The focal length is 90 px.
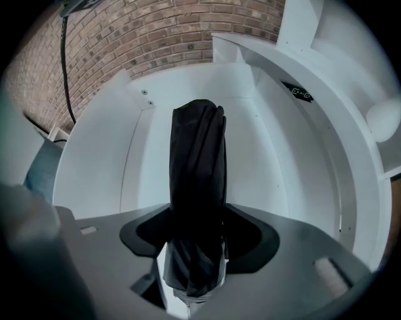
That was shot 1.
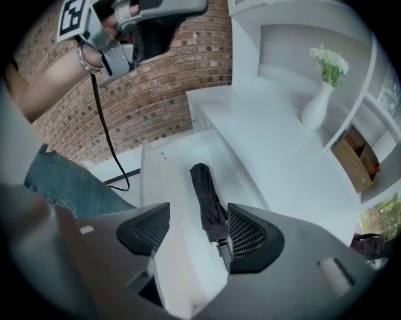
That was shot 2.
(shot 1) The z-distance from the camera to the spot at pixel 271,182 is 12.5 cm.
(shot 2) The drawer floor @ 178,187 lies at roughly 32.2 cm from the camera.
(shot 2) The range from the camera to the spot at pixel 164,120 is 78.4 cm.
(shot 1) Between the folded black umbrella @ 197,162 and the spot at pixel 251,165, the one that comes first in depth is the folded black umbrella @ 197,162.
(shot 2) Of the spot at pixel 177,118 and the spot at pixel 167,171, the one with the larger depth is the spot at pixel 177,118.
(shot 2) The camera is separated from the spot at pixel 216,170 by 33.6 cm.
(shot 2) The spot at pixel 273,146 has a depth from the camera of 25.0 cm.
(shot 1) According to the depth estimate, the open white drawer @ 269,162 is 13.4 cm from the camera.
